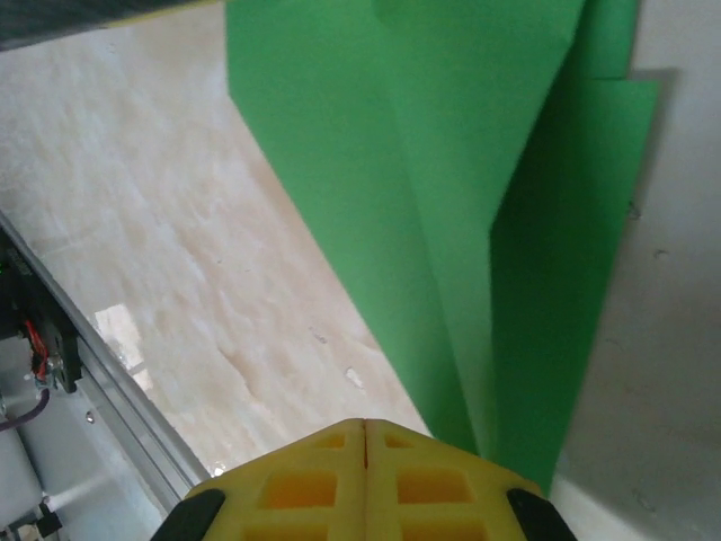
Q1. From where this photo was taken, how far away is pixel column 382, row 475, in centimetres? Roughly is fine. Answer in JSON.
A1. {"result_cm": 7}

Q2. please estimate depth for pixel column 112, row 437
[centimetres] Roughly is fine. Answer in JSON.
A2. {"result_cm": 32}

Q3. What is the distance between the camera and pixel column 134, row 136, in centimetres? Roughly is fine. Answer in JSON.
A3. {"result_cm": 17}

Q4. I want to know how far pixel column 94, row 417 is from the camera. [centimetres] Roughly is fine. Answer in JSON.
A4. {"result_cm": 33}

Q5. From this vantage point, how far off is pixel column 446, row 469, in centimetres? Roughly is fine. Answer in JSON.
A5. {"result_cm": 7}

